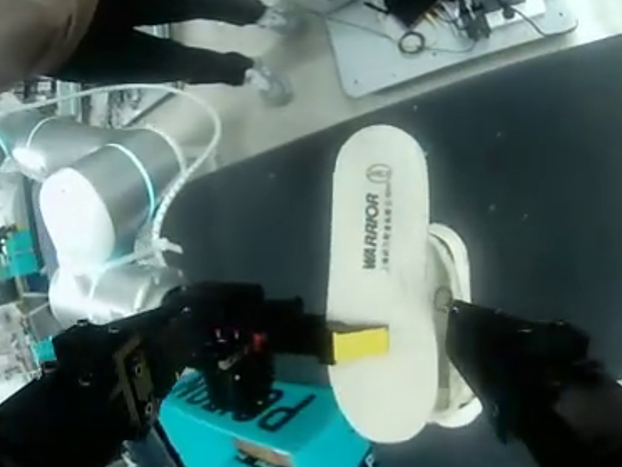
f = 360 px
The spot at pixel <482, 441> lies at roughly 38.2 centimetres from the camera.
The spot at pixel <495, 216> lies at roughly 34.6 centimetres from the camera.
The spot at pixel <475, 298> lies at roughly 37.2 centimetres from the camera.
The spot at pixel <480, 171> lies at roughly 34.8 centimetres from the camera.
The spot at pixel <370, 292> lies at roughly 24.0 centimetres from the camera.
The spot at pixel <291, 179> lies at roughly 50.6 centimetres from the camera.
